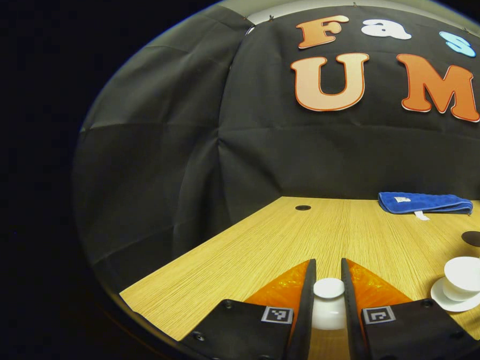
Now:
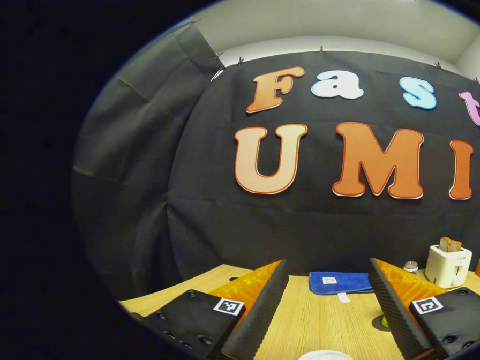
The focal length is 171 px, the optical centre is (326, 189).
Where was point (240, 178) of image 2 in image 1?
[302, 100]
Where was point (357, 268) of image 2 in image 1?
[421, 190]
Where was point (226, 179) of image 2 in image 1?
[286, 105]
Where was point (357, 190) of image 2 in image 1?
[424, 107]
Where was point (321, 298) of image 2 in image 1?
[400, 217]
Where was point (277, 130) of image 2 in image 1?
[338, 58]
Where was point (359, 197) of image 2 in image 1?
[427, 113]
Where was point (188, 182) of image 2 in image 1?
[242, 112]
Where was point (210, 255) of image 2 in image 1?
[267, 187]
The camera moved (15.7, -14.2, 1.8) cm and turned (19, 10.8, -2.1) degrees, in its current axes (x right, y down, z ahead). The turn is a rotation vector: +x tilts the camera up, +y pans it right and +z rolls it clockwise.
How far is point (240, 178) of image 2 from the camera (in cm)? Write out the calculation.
Same point in image 1: (302, 100)
Lens distortion: too large to triangulate
Depth by eye ≈ 63.7 cm
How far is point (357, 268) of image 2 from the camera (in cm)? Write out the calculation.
Same point in image 1: (421, 190)
Lens distortion: too large to triangulate
Depth by eye ≈ 63.8 cm
